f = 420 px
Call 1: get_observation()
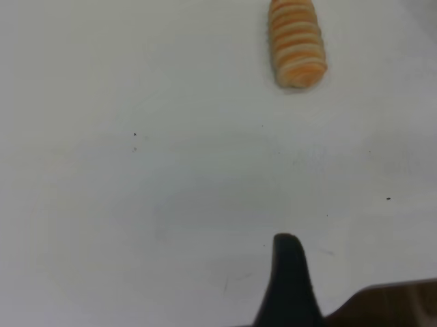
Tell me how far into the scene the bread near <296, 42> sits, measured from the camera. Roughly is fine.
Approximately 0.51 m

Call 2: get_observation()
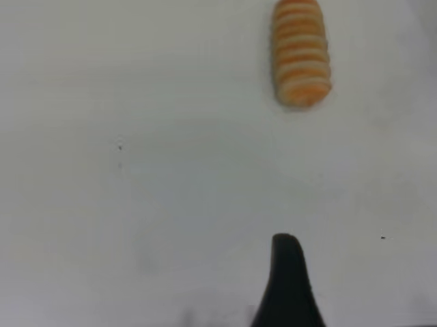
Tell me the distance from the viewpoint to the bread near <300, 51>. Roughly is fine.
Approximately 0.47 m

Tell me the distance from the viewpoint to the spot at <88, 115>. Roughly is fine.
Approximately 0.48 m

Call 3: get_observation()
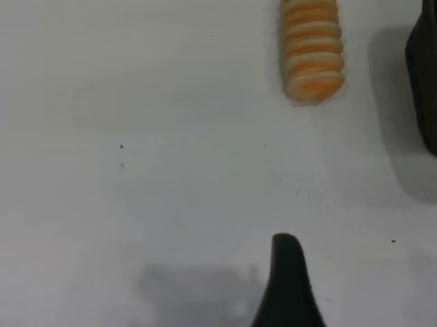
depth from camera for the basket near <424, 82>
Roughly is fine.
Approximately 0.39 m

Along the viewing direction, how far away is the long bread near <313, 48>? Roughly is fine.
Approximately 0.43 m

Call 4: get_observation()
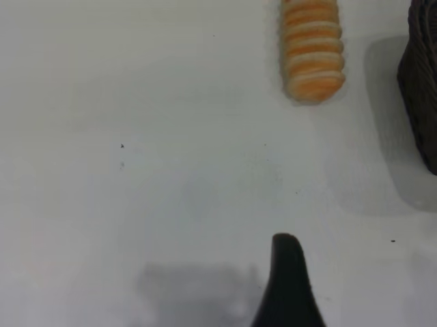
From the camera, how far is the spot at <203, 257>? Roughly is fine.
Approximately 0.42 m

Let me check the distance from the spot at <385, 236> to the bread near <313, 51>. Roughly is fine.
Approximately 0.20 m

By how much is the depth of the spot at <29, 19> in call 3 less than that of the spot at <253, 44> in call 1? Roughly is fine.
0.08 m

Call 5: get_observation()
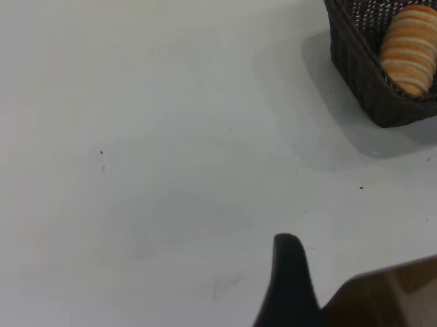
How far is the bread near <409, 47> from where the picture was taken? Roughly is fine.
Approximately 0.47 m

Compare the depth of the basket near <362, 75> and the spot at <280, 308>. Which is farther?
The basket near <362, 75>

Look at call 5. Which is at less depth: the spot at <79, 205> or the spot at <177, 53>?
The spot at <79, 205>

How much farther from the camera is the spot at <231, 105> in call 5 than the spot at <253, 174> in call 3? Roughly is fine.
0.07 m

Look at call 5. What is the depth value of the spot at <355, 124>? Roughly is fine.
Approximately 0.50 m

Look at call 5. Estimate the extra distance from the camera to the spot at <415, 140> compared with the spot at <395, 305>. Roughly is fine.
Approximately 0.08 m

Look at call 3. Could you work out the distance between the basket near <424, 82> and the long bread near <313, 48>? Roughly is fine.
Approximately 0.11 m

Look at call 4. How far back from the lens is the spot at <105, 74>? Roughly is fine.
Approximately 0.47 m

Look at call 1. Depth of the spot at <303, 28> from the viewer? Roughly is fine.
Approximately 0.51 m

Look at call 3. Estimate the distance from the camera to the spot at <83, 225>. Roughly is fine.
Approximately 0.43 m

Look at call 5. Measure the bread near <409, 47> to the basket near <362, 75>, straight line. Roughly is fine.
Approximately 0.07 m

